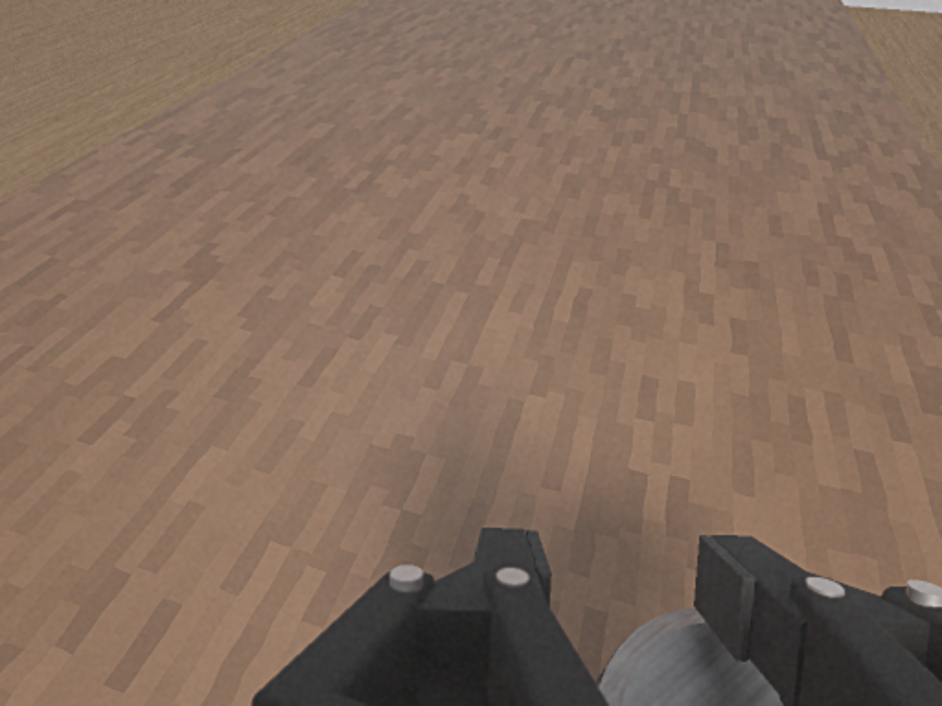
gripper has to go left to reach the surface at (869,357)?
No.

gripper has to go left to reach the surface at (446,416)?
Yes.

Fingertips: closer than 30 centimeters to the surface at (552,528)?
Yes.

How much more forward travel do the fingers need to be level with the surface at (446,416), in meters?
0.205 meters forward.

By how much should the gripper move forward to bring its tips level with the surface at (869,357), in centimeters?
23.4 centimeters ahead.

